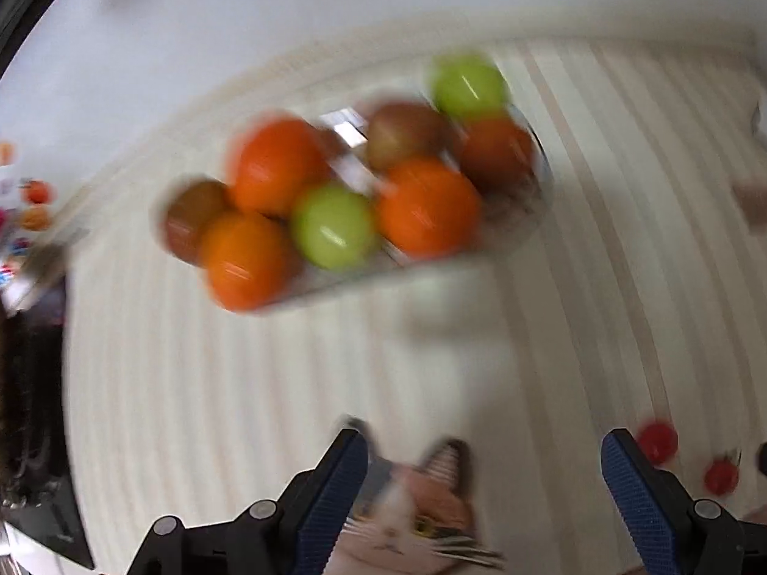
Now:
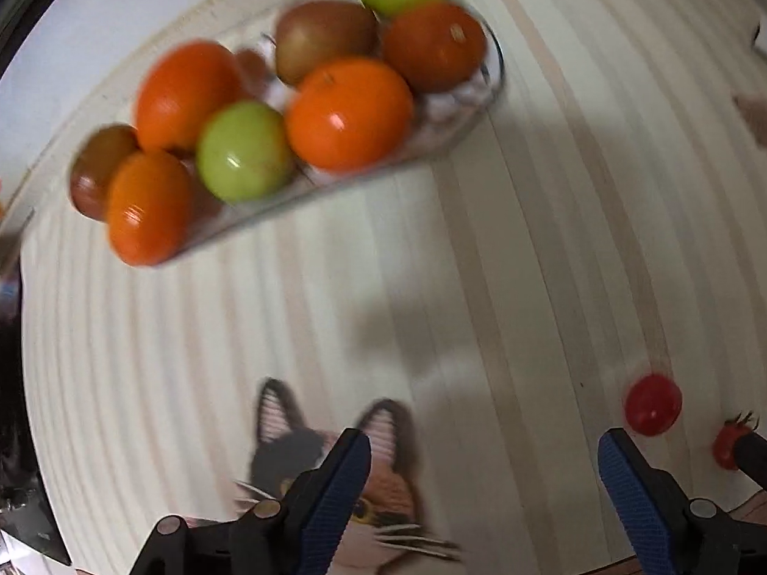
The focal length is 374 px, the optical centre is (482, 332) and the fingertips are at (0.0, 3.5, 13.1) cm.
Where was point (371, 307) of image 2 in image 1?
[439, 363]
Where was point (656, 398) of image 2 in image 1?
[658, 439]
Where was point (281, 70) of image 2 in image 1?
[371, 162]
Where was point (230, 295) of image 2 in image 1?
[315, 343]
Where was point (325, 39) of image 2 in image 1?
[409, 141]
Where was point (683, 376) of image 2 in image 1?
[679, 421]
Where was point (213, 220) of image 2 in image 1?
[300, 279]
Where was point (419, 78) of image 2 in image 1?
[482, 179]
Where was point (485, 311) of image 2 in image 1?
[528, 368]
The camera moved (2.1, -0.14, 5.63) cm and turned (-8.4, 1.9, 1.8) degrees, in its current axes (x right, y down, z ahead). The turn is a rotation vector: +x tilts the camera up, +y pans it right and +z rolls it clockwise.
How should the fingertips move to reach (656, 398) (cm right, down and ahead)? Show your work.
Same point in image 1: (658, 439)
Lens distortion: too large to triangulate
Depth by eye ≈ 16.3 cm
Right of the camera ≈ 8.4 cm
Down from the camera ≈ 3.1 cm
Offset = (right, down, depth) - fingertips = (8.4, 3.1, 16.3) - (0.0, 3.5, 13.1) = (8.4, -0.4, 3.2) cm
Would closing now pinch that exact spot? no
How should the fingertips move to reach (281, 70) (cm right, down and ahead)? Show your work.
Same point in image 1: (371, 162)
Lens distortion: too large to triangulate
Depth by eye ≈ 14.8 cm
Right of the camera ≈ -11.2 cm
Down from the camera ≈ -14.6 cm
Offset = (right, down, depth) - fingertips = (-11.2, -14.6, 14.8) - (0.0, 3.5, 13.1) = (-11.2, -18.1, 1.7) cm
Would closing now pinch that exact spot? no
